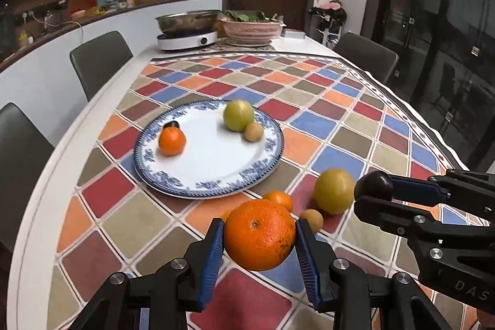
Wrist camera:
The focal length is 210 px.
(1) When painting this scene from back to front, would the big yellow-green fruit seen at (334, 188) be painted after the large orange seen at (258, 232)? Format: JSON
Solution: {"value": "no"}
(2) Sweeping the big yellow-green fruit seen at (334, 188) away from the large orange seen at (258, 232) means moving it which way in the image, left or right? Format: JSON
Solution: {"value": "right"}
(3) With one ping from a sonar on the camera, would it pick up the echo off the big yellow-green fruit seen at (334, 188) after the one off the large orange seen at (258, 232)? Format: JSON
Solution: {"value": "yes"}
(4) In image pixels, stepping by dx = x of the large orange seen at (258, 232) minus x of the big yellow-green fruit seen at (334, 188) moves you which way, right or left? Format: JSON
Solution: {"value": "left"}
